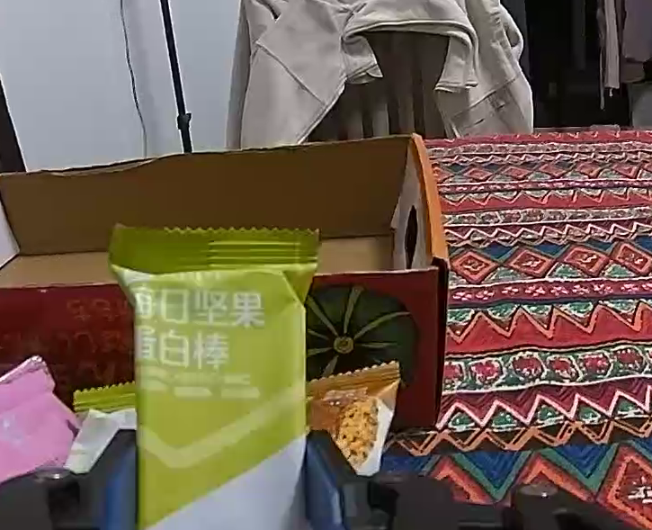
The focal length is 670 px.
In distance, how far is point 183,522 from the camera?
119 mm

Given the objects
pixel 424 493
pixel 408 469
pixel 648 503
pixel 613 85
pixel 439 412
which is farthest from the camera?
pixel 613 85

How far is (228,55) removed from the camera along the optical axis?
6.208 ft

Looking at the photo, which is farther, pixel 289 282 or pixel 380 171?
pixel 380 171

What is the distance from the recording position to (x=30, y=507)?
7.9 centimetres

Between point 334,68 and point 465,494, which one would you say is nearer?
point 465,494

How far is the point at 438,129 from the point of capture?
4.130ft

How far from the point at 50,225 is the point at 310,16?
85.1 centimetres

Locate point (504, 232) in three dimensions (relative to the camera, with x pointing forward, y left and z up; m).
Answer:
(0.461, -0.126, 0.023)

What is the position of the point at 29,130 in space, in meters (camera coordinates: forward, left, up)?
(1.353, 0.645, 0.304)

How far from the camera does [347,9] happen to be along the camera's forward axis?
1.187 m

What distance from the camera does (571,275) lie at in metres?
0.383

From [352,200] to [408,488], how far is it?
1.232ft

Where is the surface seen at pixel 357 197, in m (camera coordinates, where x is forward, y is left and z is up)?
(0.461, -0.022, 0.046)

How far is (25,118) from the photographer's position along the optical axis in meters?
1.344

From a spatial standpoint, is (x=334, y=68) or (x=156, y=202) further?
(x=334, y=68)

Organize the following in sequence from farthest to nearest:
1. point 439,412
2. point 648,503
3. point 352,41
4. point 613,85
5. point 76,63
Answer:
point 613,85, point 76,63, point 352,41, point 439,412, point 648,503

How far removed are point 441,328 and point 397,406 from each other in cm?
3.7

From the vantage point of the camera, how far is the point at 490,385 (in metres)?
0.290

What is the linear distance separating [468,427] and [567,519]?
186mm

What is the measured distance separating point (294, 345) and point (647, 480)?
0.161 metres

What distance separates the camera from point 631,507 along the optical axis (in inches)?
8.20

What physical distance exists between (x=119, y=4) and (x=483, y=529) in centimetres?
195.4
